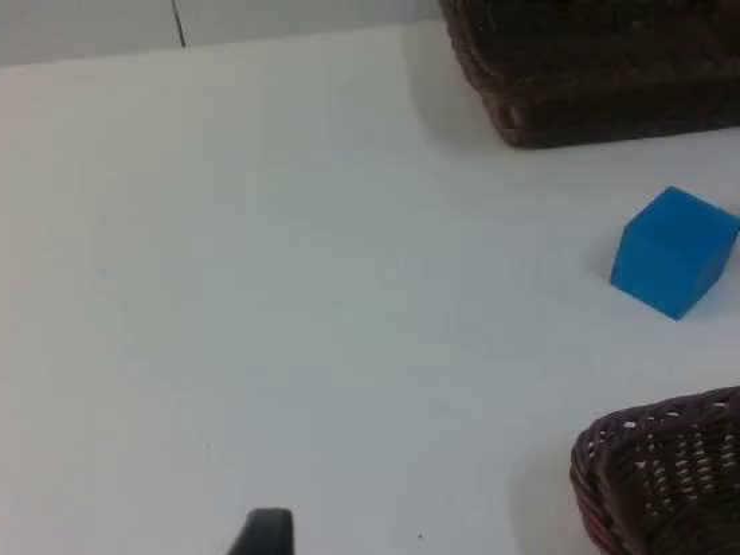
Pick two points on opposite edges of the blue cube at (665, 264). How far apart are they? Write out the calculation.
Real span ≈ 6.8 cm
Opposite edges: (646, 303), (698, 199)
Span in the image = √((698 − 646)² + (303 − 199)²) = 116 px
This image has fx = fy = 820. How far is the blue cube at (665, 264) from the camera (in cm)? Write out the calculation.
Depth = focal length × real span / span in the image = 820 × 6.8 / 116 = 48.1 cm
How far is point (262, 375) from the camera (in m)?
0.505
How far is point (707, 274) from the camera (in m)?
0.487
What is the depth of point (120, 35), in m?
0.740
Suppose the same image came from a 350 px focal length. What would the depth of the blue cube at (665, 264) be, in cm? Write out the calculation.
Depth = focal length × real span / span in the image = 350 × 6.8 / 116 = 20.5 cm
